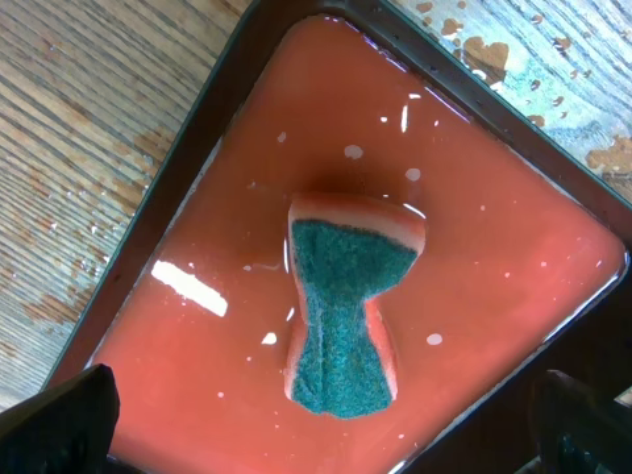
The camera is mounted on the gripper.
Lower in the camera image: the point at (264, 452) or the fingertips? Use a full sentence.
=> In the camera image, the point at (264, 452) appears lower than the fingertips.
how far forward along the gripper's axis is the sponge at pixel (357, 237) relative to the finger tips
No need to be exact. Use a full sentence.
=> Depth-wise, along the approach, the sponge at pixel (357, 237) lies in front of the fingers by 7 centimeters.
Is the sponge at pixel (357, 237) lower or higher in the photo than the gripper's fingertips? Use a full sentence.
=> In the photo, the sponge at pixel (357, 237) appears higher than the gripper's fingertips.
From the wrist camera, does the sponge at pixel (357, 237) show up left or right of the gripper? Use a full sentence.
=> Horizontally, the sponge at pixel (357, 237) is offset from the gripper to the right.
